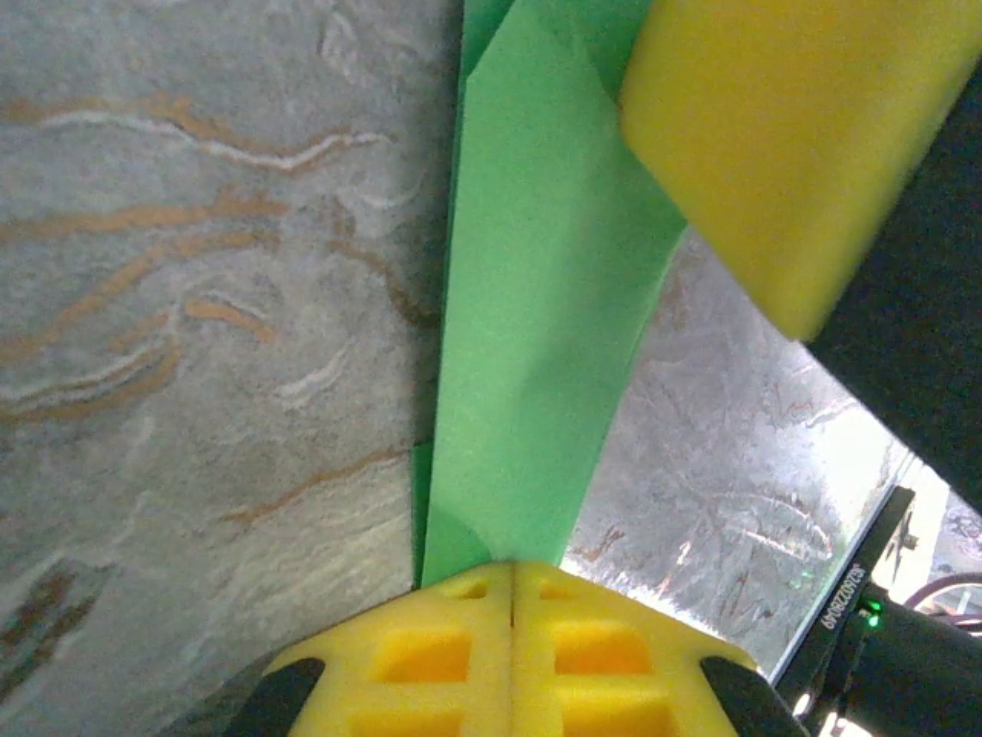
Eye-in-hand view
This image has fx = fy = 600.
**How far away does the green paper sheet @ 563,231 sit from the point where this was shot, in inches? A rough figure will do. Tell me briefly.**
Looks like 3 inches.

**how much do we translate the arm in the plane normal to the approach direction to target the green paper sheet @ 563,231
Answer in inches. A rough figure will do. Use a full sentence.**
The offset is 0 inches to the right and 2 inches up.

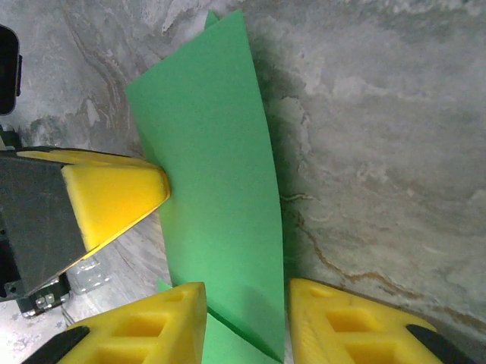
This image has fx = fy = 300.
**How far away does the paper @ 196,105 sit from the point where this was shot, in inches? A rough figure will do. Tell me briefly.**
Looks like 4 inches.

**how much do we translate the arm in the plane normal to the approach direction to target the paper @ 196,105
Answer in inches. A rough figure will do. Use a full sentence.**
The offset is 1 inch to the left and 2 inches up.

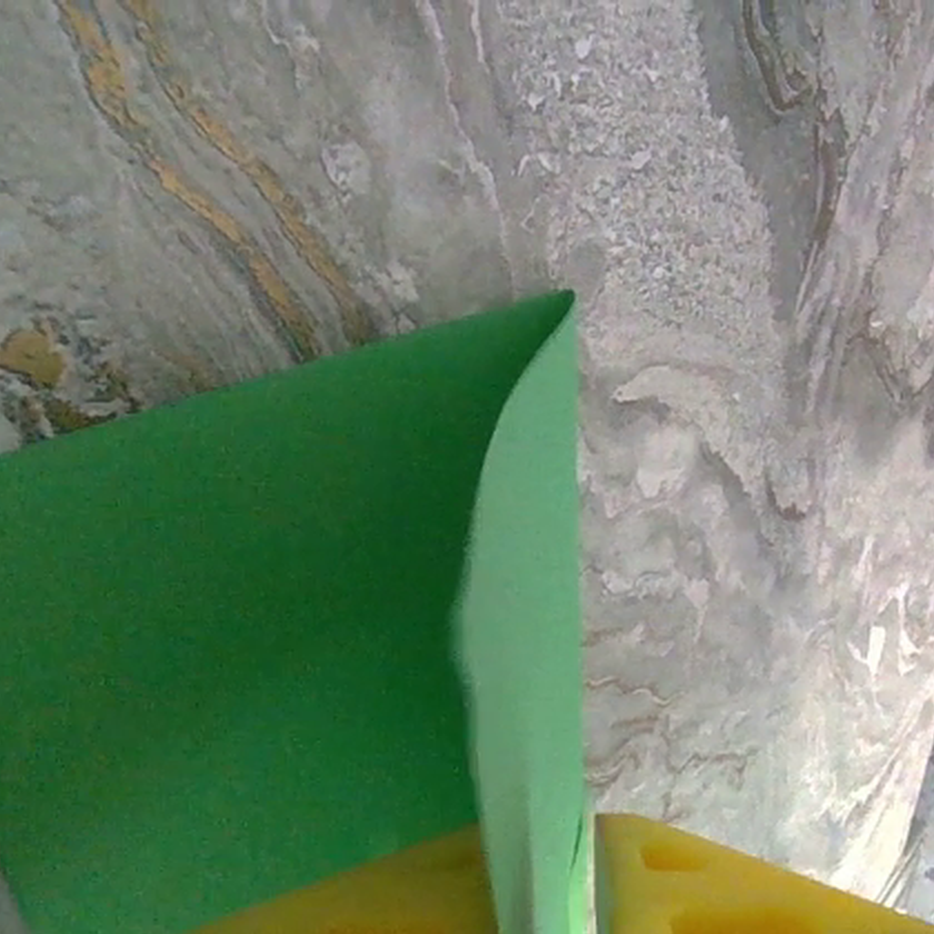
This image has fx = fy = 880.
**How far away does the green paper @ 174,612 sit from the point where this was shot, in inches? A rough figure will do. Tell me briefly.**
Looks like 4 inches.

